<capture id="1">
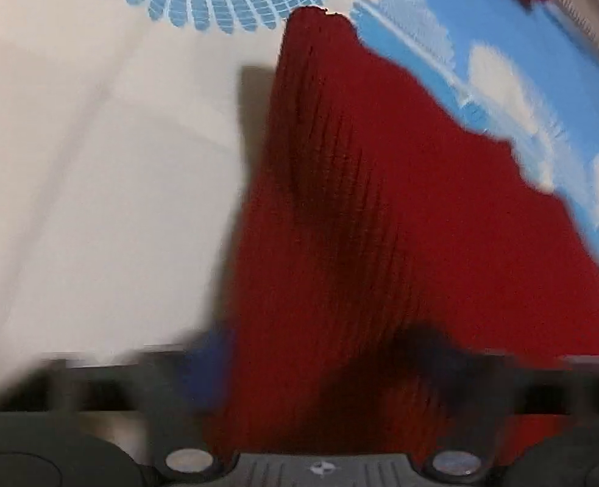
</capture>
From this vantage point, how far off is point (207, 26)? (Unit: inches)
9.4 inches
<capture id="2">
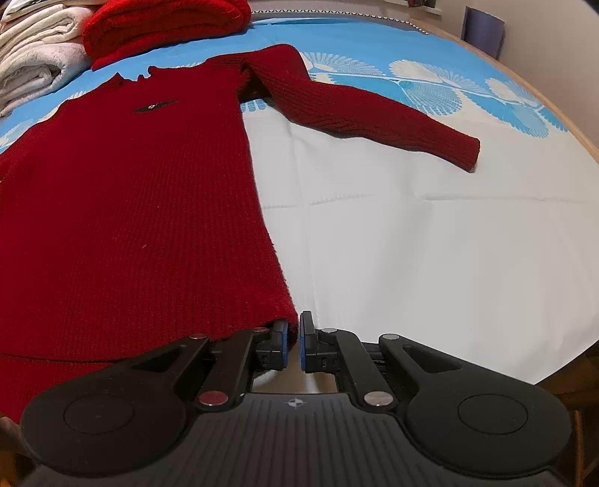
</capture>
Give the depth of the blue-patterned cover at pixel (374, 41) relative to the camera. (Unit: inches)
25.4 inches
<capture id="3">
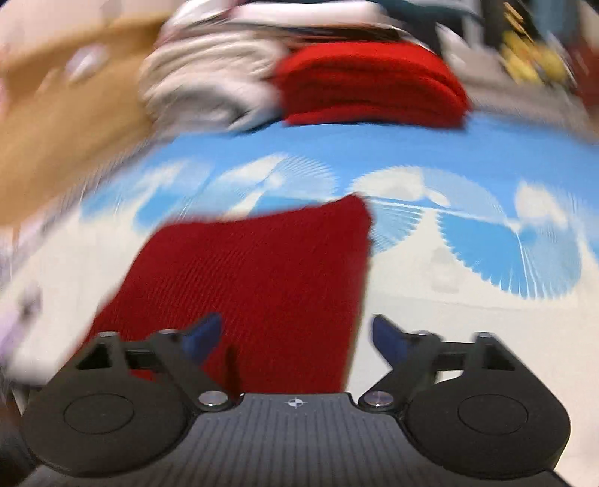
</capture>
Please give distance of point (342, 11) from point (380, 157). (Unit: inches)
20.8 inches
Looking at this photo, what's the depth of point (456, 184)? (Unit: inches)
18.2 inches
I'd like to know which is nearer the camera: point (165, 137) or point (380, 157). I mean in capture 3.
point (380, 157)
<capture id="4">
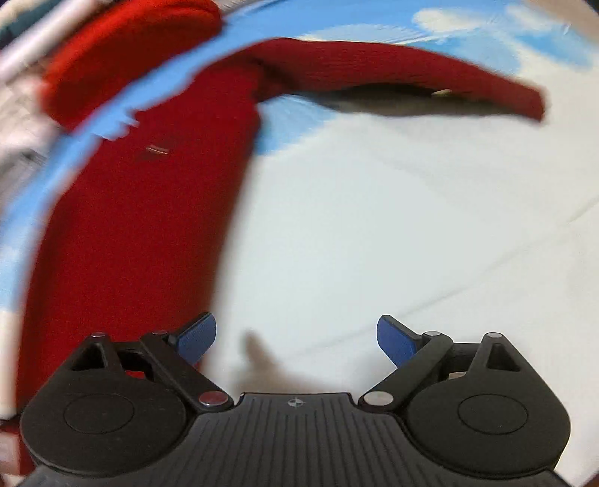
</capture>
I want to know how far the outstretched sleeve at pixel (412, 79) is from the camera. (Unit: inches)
8.9 inches
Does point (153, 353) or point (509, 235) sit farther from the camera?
point (509, 235)
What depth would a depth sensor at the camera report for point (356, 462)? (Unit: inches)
1.5 inches
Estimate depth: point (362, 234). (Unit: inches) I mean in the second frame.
9.0 inches
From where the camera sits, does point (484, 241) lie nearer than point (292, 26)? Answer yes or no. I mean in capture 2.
yes
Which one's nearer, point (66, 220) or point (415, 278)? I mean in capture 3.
point (415, 278)
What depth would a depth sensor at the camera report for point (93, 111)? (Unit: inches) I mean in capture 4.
24.0 inches
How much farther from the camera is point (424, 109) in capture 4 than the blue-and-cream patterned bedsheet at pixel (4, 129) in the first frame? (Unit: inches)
3.6 inches
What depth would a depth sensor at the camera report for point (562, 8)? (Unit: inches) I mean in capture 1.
38.2 inches
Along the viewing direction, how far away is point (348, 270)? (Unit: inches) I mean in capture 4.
7.8 inches
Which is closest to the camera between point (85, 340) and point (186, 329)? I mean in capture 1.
point (85, 340)
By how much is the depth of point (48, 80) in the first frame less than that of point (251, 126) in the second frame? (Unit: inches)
6.0 inches
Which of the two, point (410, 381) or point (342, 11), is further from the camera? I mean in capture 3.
point (342, 11)
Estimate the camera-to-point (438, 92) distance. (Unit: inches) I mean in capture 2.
17.2 inches
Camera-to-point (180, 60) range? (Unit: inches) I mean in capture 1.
8.7 inches
